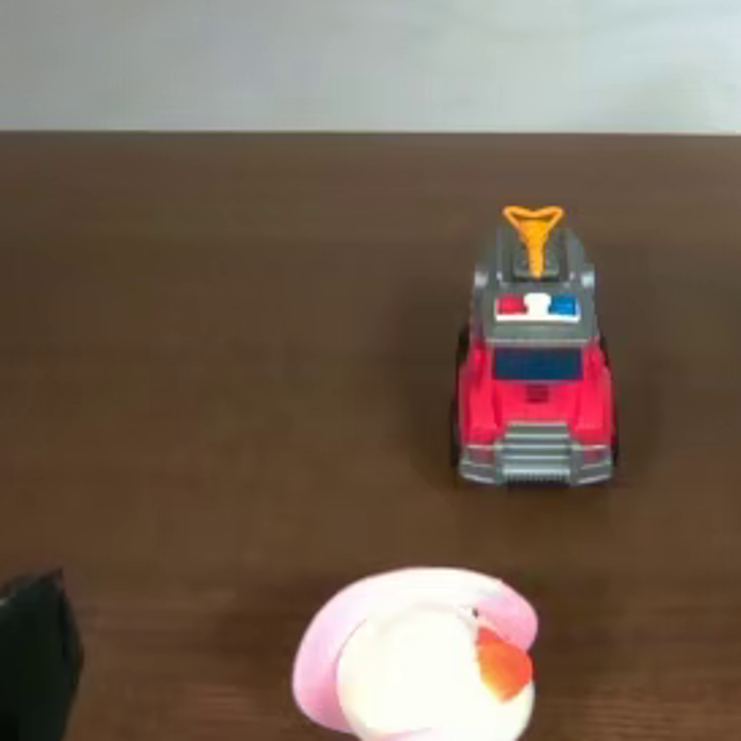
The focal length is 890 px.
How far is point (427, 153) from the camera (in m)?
0.60
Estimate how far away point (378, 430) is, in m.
0.37
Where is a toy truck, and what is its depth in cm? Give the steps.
Position in the image: (536, 411)
Endpoints: (534, 210), (534, 481)
Size in pixels = 481 - 210 = 271 px
True size ≈ 10.7 cm
Depth = focal length · true size / size in pixels = 890 · 10.7 / 271 = 35.1 cm
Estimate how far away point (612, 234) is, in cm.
50.7
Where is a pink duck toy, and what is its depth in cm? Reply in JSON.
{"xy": [416, 666], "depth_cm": 22.9}
